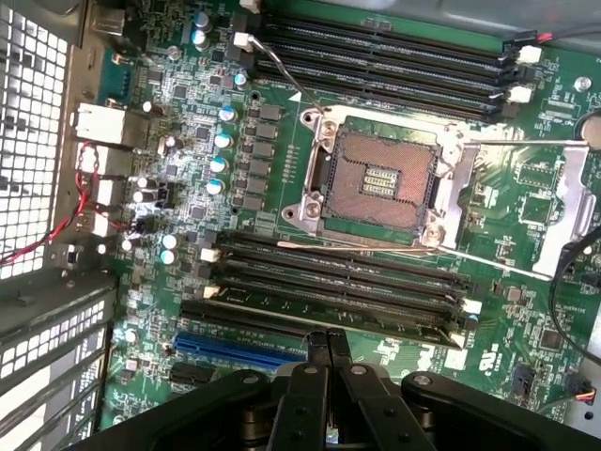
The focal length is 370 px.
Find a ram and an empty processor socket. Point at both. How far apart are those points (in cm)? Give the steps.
Ram: at (324, 308), depth ≈ 20.9 cm
Empty processor socket: at (379, 183), depth ≈ 21.1 cm
Difference across the image ≈ 7.8 cm
Depth difference = 21.1 - 20.9 = 0.2 cm
Straight-line distance = √(difference across the image² + depth difference²) = √(7.8² + 0.2²) = 7.8 cm
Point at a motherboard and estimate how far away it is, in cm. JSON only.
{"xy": [235, 160], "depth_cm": 21.4}
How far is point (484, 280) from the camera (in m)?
0.22
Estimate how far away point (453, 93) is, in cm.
20.1
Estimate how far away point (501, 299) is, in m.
0.22
